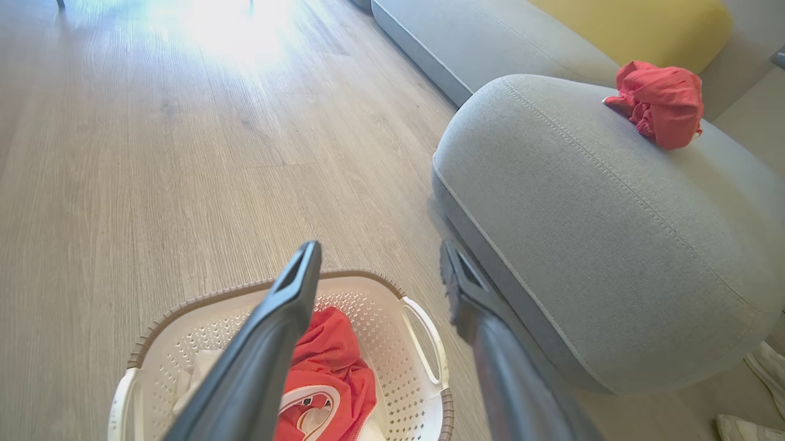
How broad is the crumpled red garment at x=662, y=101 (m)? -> 0.135
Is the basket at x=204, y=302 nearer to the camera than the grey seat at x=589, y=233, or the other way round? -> basket
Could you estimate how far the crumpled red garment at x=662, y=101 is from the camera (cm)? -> 42.1
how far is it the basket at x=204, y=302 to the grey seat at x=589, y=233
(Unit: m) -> 0.499
